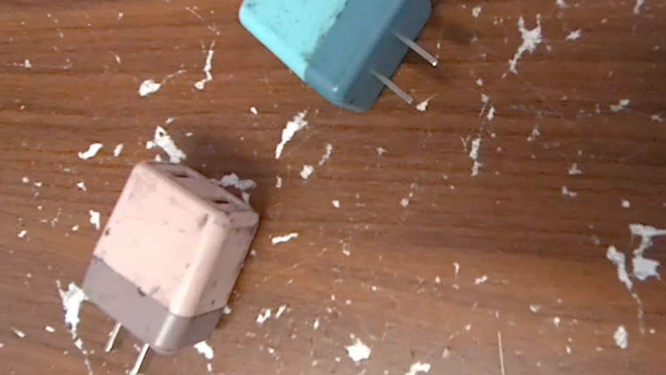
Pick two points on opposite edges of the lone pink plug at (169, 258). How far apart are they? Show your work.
Actual span ~ 4.6 cm
Edge pixels: (105, 227), (233, 289)
Span in pixels = sqrt((233 - 105)**2 + (289 - 227)**2) = 142 px
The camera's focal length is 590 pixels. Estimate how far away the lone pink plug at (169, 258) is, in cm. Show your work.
Depth = focal length * actual span / span in pixels = 590 * 4.6 / 142 = 19.1 cm
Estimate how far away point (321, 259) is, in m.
0.199
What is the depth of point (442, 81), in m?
0.192
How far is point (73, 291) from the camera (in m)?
0.228
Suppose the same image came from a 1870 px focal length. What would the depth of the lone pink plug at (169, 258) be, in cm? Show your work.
Depth = focal length * actual span / span in pixels = 1870 * 4.6 / 142 = 60.6 cm
